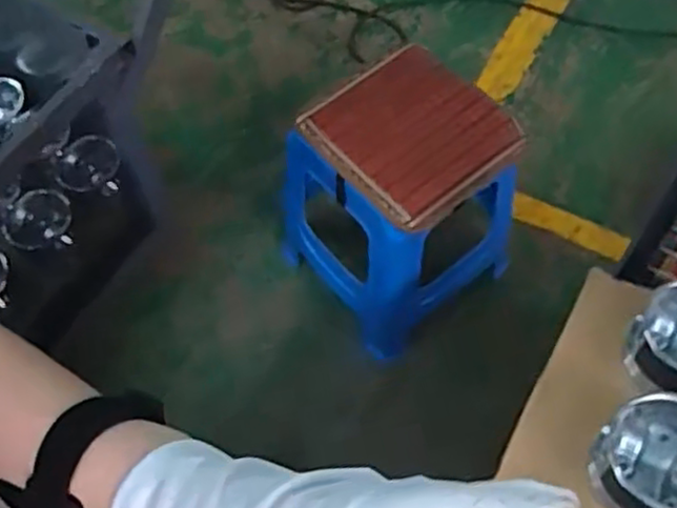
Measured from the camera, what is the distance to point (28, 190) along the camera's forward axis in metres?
1.20

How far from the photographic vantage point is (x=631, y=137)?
163.2 centimetres

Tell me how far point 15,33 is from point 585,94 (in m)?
1.25

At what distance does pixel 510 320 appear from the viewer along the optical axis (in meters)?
1.60

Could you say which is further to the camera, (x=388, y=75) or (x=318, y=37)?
(x=318, y=37)

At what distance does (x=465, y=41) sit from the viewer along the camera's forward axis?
6.036 feet

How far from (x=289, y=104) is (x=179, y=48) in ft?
1.31

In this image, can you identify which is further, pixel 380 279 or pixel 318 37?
pixel 318 37

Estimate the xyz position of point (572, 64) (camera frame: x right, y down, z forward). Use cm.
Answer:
(57.3, -46.5, 179.7)

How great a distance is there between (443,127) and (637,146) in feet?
2.17

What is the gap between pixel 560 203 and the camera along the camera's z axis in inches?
63.57

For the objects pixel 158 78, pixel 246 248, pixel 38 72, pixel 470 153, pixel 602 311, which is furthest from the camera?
pixel 158 78

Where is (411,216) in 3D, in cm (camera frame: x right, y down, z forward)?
(10.9, -5.7, 109.7)

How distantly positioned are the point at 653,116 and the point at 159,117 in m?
1.18

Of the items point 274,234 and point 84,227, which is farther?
point 274,234

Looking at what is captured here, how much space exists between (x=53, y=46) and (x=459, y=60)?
39.02 inches

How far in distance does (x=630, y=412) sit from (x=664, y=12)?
4.601 feet

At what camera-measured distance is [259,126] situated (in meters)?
1.78

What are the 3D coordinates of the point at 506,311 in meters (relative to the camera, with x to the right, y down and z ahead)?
(0.363, 0.124, 1.611)

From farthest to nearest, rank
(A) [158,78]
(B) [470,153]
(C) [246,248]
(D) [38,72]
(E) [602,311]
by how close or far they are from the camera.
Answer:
(A) [158,78] → (C) [246,248] → (D) [38,72] → (B) [470,153] → (E) [602,311]

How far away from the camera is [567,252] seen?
5.181ft

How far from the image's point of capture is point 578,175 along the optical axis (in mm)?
1632

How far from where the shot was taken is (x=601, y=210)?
1.58m
